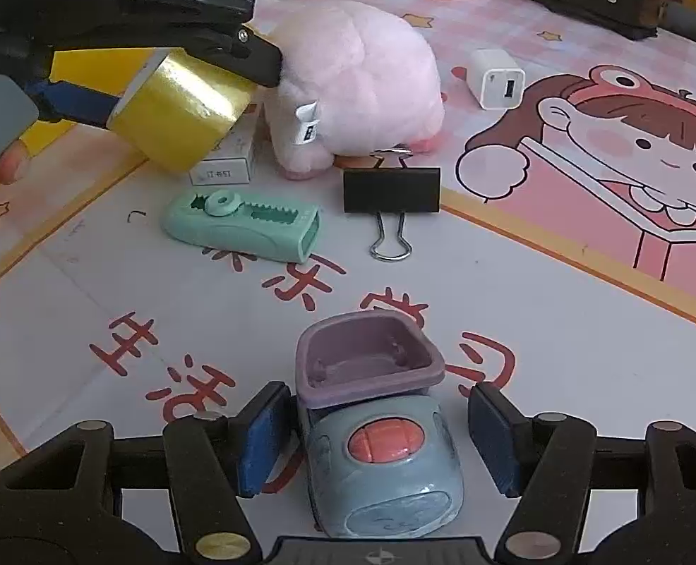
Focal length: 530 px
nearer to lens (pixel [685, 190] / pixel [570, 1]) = pixel [685, 190]
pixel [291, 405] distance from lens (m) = 0.131
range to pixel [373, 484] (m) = 0.102
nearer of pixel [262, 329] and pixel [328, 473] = pixel [328, 473]
